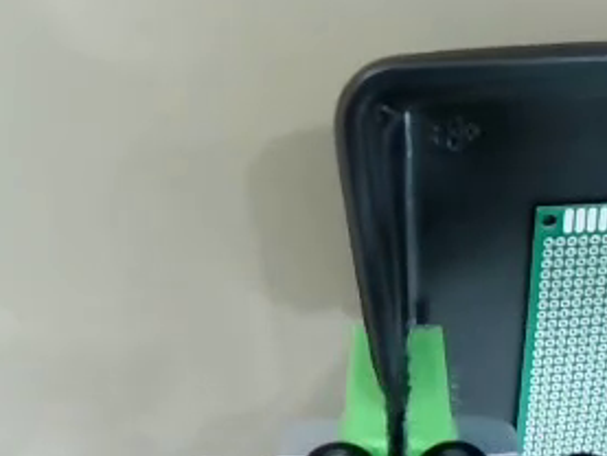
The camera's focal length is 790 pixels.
Which object lies further away from the lens, pixel 33,145 or pixel 522,58?
Answer:
Pixel 33,145.
Is pixel 314,71 more in the foreground than pixel 257,323? (Y/N)
Answer:
Y.
Which of pixel 375,108 and pixel 93,200 is at the front, depth-wise?
Answer:
Pixel 375,108.
Could you estimate how far pixel 491,209 is from the camera? In m, please.
Answer:
0.153 m.
